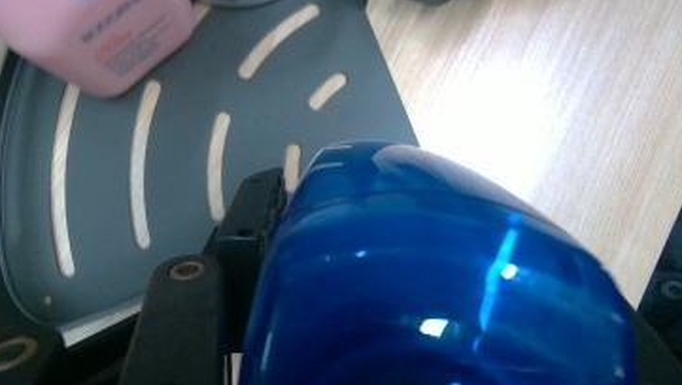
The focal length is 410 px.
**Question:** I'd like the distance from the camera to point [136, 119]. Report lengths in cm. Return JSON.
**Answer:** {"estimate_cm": 20.7}

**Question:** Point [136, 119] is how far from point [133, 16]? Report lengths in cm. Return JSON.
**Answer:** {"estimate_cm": 6.4}

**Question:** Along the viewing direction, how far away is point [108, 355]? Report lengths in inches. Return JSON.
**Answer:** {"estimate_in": 2.9}

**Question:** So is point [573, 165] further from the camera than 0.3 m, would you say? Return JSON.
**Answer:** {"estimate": false}

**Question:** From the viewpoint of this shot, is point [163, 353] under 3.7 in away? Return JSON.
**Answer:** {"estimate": true}

